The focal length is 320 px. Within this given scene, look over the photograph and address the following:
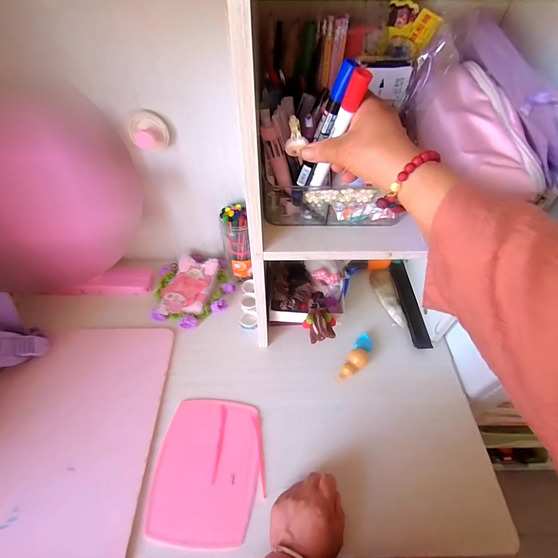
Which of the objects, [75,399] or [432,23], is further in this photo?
[75,399]

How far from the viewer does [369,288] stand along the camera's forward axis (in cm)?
66.4

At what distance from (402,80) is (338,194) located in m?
0.151

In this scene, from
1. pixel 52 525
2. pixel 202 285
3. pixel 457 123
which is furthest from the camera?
pixel 202 285

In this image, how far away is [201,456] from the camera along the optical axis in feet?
1.508

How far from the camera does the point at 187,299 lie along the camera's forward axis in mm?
593

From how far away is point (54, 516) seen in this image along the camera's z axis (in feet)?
1.333

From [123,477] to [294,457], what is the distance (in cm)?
24.2

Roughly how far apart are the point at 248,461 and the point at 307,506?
111 mm

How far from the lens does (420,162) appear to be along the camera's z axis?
25.3cm

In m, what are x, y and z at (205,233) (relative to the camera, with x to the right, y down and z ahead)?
(-0.148, -0.092, 0.641)

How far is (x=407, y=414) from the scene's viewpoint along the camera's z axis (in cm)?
48.5

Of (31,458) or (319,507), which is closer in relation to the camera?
(319,507)

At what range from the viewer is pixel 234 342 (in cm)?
57.7

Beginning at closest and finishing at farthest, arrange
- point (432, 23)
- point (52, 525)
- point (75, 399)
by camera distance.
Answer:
point (432, 23)
point (52, 525)
point (75, 399)

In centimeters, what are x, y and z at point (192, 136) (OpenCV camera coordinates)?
(-13.2, -21.5, 48.3)

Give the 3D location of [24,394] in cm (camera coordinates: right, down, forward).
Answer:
(-36.2, 16.4, 45.4)

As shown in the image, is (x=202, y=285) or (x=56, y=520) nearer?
(x=56, y=520)

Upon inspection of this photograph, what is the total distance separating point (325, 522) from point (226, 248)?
442mm

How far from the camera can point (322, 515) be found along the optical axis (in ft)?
1.226

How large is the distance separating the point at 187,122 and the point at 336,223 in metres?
0.267

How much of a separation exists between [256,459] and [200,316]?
26.1cm

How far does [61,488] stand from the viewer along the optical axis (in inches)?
16.62
